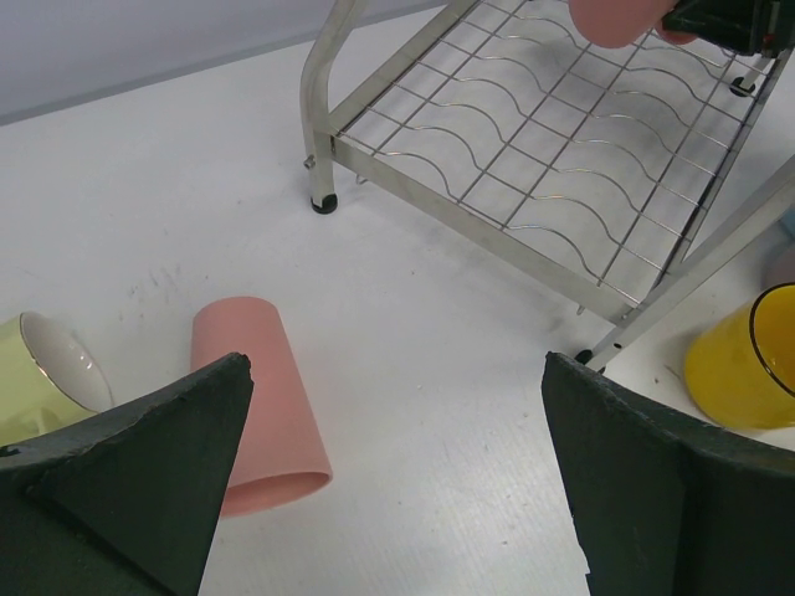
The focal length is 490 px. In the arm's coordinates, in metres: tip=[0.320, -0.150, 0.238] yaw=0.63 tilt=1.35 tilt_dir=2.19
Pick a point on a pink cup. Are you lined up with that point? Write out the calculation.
Pink cup: at (282, 465)
Going straight down, the gripper lands at: (385, 469)
Gap right in the picture ≈ -0.059 m
Gap up in the picture ≈ -0.009 m
Picture right, in the arm's axes = (cos(yaw), sin(yaw)) = (cos(0.63), sin(0.63)) = (0.808, 0.589)
Picture up, in the arm's axes = (-sin(yaw), cos(yaw)) = (-0.589, 0.808)
Move = gap right × picture right + gap up × picture up = -0.059 × (0.808, 0.589) + (-0.009) × (-0.589, 0.808) = (-0.042, -0.042) m
Goal = tip + move = (0.320, -0.150) + (-0.042, -0.042) = (0.278, -0.192) m
Length of the move = √((-0.042)² + (-0.042)²) = 0.059 m
Lined up (within 0.02 m)? 0.059 ≥ 0.02, so no
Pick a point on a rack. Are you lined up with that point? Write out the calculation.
Rack: at (578, 158)
Going straight down, the gripper lands at: (385, 469)
Gap right in the picture ≈ 0.180 m
Gap up in the picture ≈ 0.289 m
Picture right, in the arm's axes = (cos(yaw), sin(yaw)) = (cos(0.63), sin(0.63)) = (0.808, 0.589)
Picture up, in the arm's axes = (-sin(yaw), cos(yaw)) = (-0.589, 0.808)
Move = gap right × picture right + gap up × picture up = 0.180 × (0.808, 0.589) + 0.289 × (-0.589, 0.808) = (-0.025, 0.340) m
Goal = tip + move = (0.320, -0.150) + (-0.025, 0.340) = (0.295, 0.190) m
Length of the move = √((-0.025)² + 0.340²) = 0.341 m
Lined up (within 0.02 m)? 0.341 ≥ 0.02, so no
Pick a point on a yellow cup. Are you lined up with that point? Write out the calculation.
Yellow cup: at (740, 363)
Going straight down, the gripper lands at: (385, 469)
Gap right in the picture ≈ 0.227 m
Gap up in the picture ≈ 0.058 m
Picture right, in the arm's axes = (cos(yaw), sin(yaw)) = (cos(0.63), sin(0.63)) = (0.808, 0.589)
Picture up, in the arm's axes = (-sin(yaw), cos(yaw)) = (-0.589, 0.808)
Move = gap right × picture right + gap up × picture up = 0.227 × (0.808, 0.589) + 0.058 × (-0.589, 0.808) = (0.149, 0.181) m
Goal = tip + move = (0.320, -0.150) + (0.149, 0.181) = (0.469, 0.031) m
Length of the move = √(0.149² + 0.181²) = 0.234 m
Lined up (within 0.02 m)? 0.234 ≥ 0.02, so no
